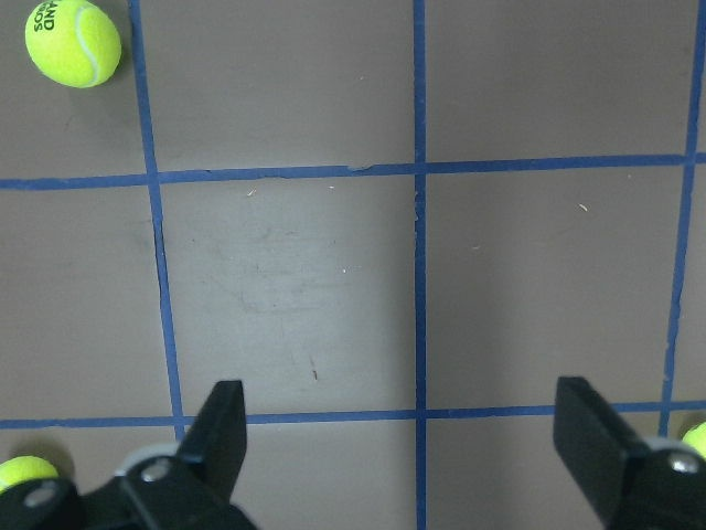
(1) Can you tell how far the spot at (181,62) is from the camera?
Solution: 44.1 cm
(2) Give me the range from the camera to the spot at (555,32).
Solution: 43.6 cm
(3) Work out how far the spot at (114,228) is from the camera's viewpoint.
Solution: 47.0 cm
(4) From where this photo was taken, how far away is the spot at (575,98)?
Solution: 44.7 cm
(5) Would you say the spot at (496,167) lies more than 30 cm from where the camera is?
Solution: Yes
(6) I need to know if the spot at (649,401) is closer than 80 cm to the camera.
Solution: Yes
